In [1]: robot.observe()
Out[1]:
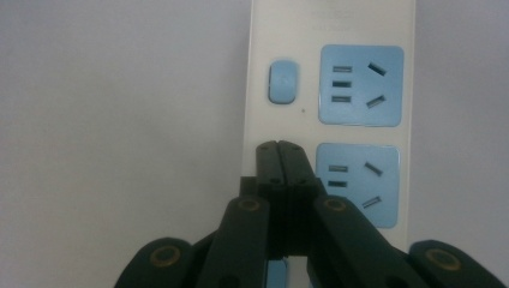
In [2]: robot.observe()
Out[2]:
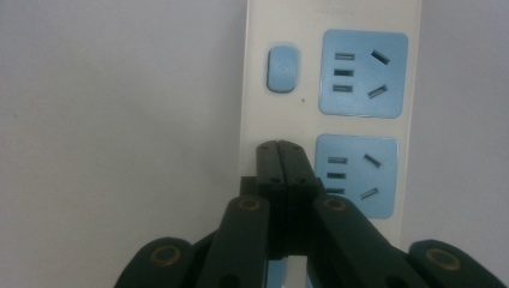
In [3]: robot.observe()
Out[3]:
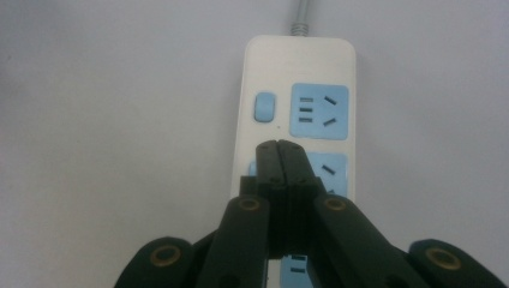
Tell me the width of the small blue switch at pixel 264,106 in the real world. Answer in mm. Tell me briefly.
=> That'd be about 12 mm.
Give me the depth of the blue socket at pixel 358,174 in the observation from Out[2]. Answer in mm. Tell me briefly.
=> Close to 108 mm.
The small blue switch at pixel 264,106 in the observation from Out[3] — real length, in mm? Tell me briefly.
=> I'd guess 18 mm.
